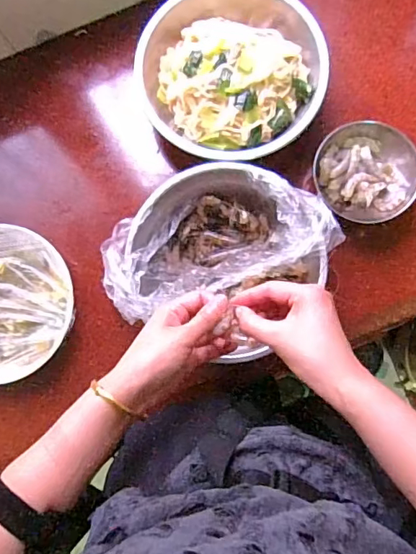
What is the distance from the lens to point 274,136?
55.9cm

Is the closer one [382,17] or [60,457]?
[60,457]

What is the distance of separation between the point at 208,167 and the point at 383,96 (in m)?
0.24

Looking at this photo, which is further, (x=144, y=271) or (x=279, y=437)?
(x=144, y=271)

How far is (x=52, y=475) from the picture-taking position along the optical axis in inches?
14.80

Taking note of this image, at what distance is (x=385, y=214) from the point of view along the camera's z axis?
55.7 centimetres

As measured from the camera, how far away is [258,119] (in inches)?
21.41

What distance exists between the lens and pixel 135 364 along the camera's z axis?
16.52 inches

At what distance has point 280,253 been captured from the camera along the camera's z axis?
0.51 meters

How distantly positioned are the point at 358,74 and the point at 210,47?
0.615 feet

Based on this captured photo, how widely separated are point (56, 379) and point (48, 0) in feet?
1.47

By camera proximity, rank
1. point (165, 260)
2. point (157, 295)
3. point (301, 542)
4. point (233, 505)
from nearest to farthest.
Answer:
point (301, 542) < point (233, 505) < point (157, 295) < point (165, 260)

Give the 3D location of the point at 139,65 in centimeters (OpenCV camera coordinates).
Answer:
(-7.7, -23.9, 55.8)

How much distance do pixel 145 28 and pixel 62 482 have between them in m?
0.48

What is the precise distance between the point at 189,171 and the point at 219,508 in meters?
0.34

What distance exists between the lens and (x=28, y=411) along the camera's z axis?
1.895 ft

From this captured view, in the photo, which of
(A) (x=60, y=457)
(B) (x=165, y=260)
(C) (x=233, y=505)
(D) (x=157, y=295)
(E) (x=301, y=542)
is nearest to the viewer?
(E) (x=301, y=542)

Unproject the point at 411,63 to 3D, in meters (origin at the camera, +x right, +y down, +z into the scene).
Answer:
(0.247, -0.261, 0.603)

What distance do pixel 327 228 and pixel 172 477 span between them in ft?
0.93

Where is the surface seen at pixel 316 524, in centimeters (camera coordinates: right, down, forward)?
(6.4, 14.6, 29.4)

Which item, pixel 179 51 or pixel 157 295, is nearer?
pixel 157 295

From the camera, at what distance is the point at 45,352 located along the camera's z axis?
22.01 inches

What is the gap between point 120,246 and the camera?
53.3cm
